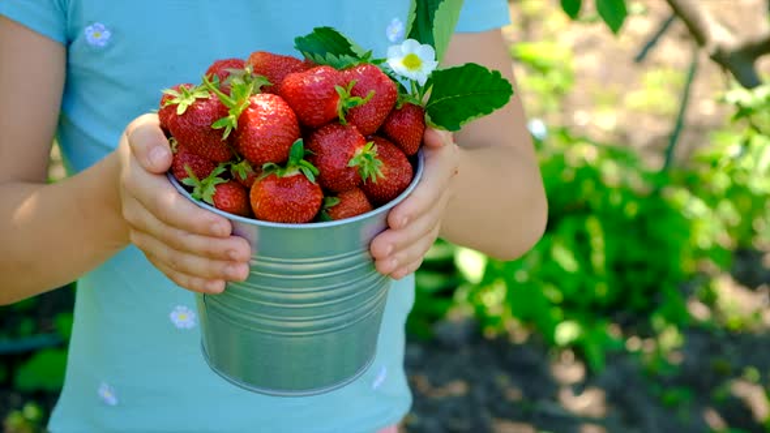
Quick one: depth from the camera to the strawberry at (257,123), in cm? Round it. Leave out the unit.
77

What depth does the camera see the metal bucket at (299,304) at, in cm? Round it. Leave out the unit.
83

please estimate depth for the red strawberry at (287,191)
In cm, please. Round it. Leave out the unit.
77

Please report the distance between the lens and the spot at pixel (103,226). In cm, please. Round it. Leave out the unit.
90

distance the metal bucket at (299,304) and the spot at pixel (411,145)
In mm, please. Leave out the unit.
110

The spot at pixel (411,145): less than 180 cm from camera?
yep

